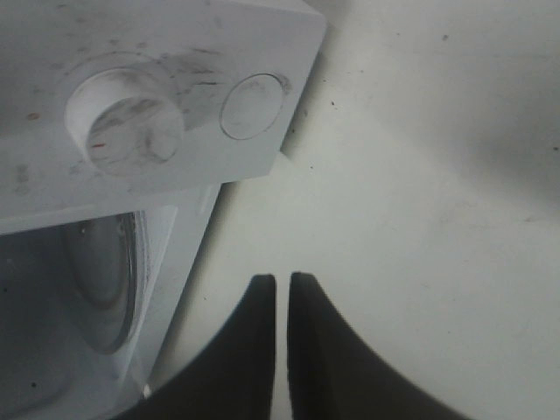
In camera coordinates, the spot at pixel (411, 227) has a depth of 20.4 centimeters.
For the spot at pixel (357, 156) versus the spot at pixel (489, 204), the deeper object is the spot at pixel (357, 156).
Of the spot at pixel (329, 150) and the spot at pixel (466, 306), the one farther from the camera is the spot at pixel (329, 150).
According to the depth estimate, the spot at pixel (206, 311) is 35.8 centimeters from the camera.
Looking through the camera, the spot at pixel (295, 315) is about 9.9 centimeters away.
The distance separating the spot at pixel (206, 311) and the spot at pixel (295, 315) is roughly 27.6 centimeters.
